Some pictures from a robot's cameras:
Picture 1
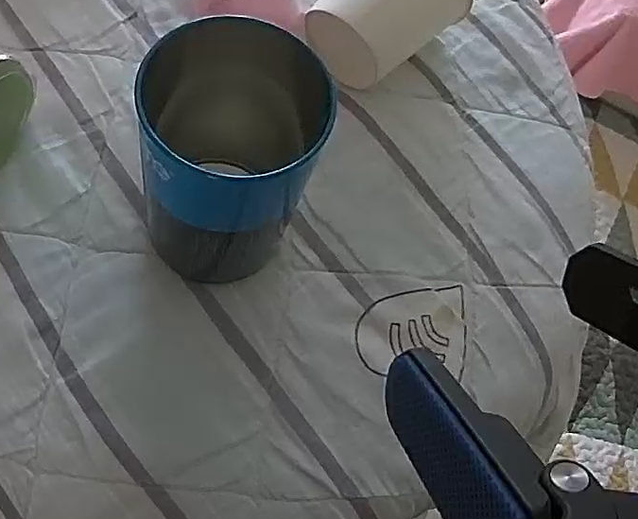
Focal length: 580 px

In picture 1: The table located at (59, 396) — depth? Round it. The depth is 0.23 m.
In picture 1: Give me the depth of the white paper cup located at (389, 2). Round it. Depth: 0.29 m.
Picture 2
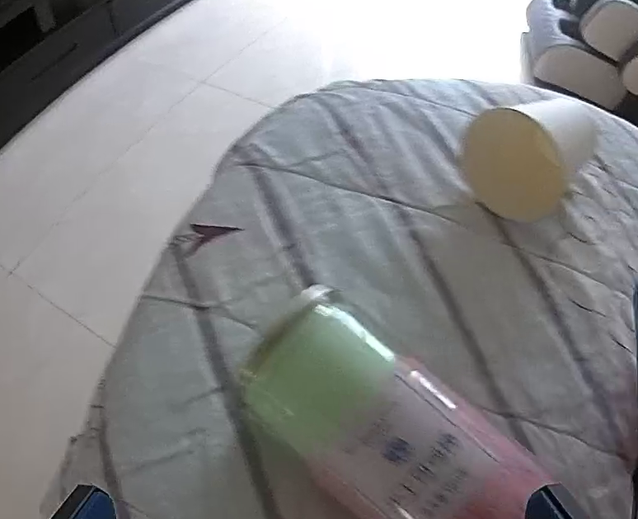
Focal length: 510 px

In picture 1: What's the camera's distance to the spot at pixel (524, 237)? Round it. The camera is 0.32 m from the spot at pixel (524, 237).
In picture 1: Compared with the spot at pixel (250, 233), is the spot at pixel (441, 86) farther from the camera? Yes.
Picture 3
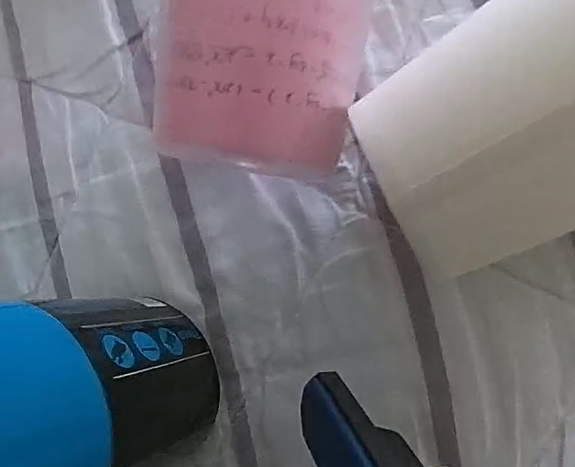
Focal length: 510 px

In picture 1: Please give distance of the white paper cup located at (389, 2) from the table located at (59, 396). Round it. Best guess: 0.25 m.
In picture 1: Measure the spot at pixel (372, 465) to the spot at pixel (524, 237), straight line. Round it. Looks like 0.15 m.
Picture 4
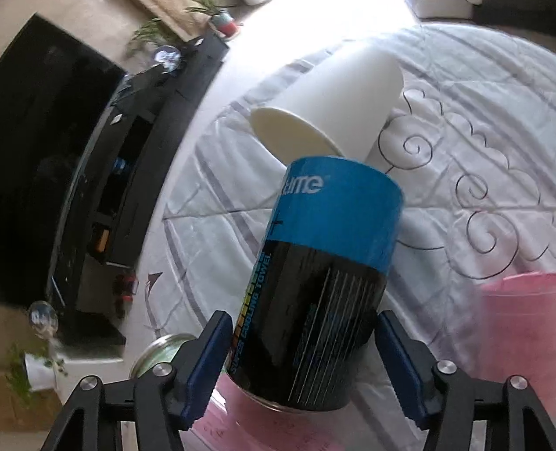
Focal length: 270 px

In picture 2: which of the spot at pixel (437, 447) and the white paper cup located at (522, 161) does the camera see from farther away the white paper cup located at (522, 161)
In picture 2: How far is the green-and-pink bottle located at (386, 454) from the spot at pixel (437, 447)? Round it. Just about 0.02 m.
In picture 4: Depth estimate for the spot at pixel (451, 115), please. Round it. About 0.15 m from the camera.
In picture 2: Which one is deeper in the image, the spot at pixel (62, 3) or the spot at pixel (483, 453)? The spot at pixel (62, 3) is further away.
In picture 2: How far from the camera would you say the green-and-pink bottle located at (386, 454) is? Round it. Looks like 0.17 m.
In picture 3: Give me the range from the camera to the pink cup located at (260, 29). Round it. Looks like 0.12 m.
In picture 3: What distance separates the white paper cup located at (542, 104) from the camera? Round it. Close to 0.10 m.
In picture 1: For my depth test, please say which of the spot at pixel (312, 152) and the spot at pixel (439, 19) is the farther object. I'd go with the spot at pixel (439, 19).
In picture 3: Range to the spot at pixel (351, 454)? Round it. 0.09 m, roughly.
